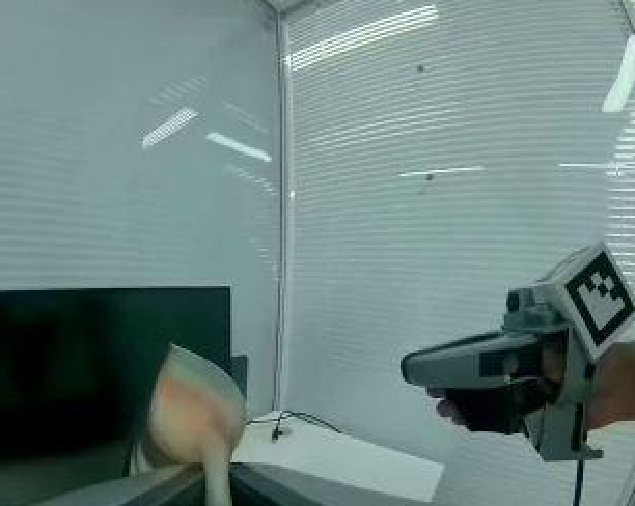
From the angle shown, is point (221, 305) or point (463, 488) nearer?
point (221, 305)

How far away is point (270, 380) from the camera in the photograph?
104.3 cm

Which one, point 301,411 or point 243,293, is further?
point 301,411

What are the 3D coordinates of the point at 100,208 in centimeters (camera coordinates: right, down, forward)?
(-44.0, -11.1, 55.2)

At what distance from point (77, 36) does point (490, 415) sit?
94.9 centimetres

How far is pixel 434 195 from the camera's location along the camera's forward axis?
0.902m

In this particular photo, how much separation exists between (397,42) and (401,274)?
737mm

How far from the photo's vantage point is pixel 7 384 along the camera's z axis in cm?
25.1

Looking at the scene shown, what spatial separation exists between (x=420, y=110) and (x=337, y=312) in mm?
659

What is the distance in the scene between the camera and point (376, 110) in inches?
39.61

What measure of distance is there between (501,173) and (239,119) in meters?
0.756

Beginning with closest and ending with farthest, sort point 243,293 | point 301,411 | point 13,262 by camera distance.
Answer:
point 13,262 → point 243,293 → point 301,411

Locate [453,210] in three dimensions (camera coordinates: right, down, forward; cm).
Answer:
(36.9, -11.9, 87.5)

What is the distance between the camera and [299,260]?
110.9 centimetres

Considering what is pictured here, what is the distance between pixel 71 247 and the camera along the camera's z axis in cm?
48.9

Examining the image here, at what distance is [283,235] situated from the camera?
1123 millimetres

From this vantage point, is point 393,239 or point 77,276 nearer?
point 77,276

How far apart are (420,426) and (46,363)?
936mm

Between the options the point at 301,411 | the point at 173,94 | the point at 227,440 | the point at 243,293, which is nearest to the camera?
the point at 227,440

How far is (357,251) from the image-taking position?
3.295 feet

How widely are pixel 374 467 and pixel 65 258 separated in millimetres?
891

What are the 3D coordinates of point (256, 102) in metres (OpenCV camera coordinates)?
(-0.187, -0.522, 1.042)

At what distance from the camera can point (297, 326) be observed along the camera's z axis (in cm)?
108.7
